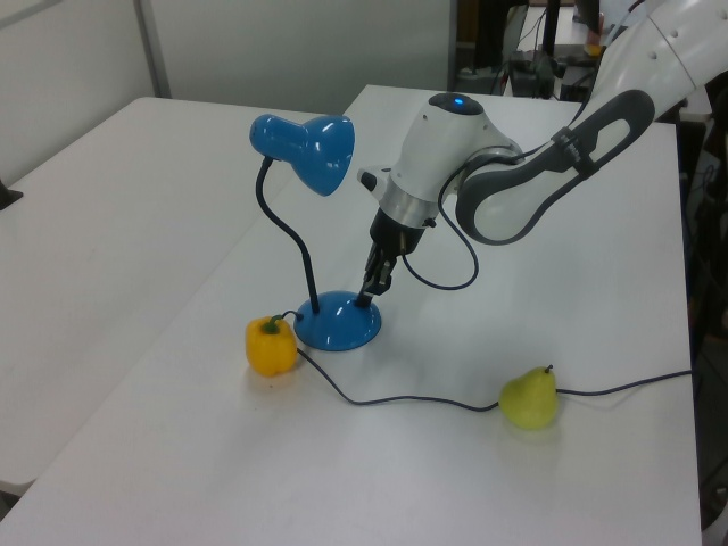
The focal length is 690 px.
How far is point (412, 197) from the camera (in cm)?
93.5
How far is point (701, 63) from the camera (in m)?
0.792
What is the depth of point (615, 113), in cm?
79.7
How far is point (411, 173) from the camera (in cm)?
92.5
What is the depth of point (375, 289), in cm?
102.1
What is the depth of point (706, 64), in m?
0.794
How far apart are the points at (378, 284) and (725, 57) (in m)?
0.516
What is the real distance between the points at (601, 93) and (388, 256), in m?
0.358
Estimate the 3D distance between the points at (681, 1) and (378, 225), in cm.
46.5
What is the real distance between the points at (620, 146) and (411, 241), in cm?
30.9
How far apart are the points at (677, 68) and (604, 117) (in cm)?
9.9
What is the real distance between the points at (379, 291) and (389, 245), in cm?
7.7
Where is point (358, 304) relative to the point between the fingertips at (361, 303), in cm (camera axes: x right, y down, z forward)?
-0.3, 0.1, -1.5
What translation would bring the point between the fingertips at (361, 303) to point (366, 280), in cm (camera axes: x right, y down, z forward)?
0.9, -3.7, -4.7
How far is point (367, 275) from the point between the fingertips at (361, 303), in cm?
6.9
